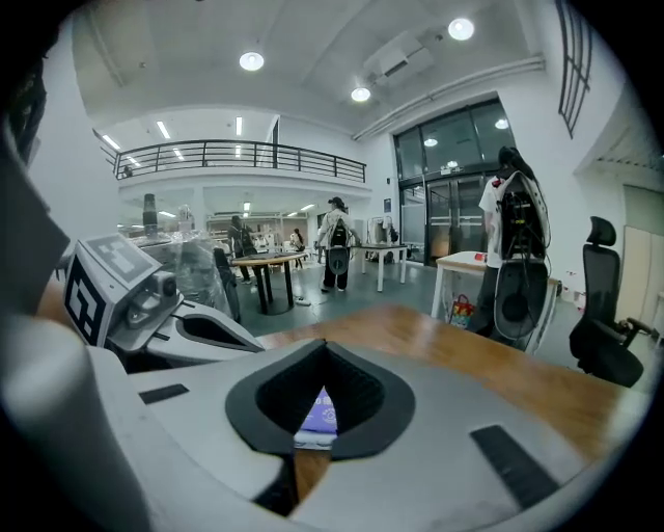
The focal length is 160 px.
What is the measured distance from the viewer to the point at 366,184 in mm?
4512

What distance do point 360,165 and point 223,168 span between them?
3929 mm

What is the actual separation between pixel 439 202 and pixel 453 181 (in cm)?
61.9

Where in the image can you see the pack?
(317, 414)

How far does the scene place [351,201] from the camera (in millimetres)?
5059

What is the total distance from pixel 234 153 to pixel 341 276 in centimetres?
395.6

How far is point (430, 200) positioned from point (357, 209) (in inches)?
93.58

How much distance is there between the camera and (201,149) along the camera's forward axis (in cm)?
263.6

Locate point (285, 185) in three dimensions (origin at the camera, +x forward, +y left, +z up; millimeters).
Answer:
(3577, 1070, 1947)

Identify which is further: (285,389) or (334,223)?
(334,223)

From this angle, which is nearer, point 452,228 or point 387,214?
point 452,228

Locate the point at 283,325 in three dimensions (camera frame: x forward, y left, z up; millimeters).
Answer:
(1620, 497, -678)

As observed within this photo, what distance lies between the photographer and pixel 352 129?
4051mm

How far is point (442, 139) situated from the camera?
2744mm

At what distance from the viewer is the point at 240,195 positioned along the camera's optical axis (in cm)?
379.1

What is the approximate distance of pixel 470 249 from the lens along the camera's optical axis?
111.30 inches

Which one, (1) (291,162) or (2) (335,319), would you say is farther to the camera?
(1) (291,162)

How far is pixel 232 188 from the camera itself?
3224 mm
